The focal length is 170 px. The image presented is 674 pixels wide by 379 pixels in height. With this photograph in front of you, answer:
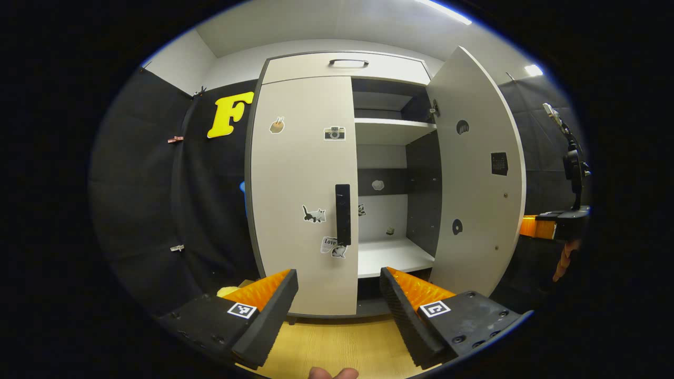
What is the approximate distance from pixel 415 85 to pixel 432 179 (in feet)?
1.094

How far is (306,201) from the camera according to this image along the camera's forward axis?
37.1 cm

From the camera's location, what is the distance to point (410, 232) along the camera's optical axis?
2.034ft

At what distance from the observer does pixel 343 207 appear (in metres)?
0.338

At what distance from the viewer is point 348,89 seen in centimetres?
35.8

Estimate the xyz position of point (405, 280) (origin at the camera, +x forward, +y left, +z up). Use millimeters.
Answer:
(107, -54, -78)

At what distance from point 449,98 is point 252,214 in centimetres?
57.2

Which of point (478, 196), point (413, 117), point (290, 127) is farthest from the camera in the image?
point (413, 117)

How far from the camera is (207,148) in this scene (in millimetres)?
677

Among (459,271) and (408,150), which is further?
(408,150)

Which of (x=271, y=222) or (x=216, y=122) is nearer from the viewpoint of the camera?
(x=271, y=222)

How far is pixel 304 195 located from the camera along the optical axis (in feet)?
1.214

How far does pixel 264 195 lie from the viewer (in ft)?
1.204

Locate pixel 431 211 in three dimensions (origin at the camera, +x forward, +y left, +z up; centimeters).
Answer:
(46.1, -29.6, -7.0)

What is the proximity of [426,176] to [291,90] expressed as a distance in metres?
0.492

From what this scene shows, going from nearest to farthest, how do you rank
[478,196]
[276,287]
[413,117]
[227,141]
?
[276,287] < [478,196] < [413,117] < [227,141]

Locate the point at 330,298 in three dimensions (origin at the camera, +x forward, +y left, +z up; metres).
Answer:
(0.390, 0.016, -0.343)

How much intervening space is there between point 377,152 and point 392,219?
1.042 feet

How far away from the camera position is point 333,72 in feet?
1.165

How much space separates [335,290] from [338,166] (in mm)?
373

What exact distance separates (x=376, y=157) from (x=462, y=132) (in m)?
0.393

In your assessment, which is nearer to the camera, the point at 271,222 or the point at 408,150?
the point at 271,222

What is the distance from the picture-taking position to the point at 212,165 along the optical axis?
0.691m
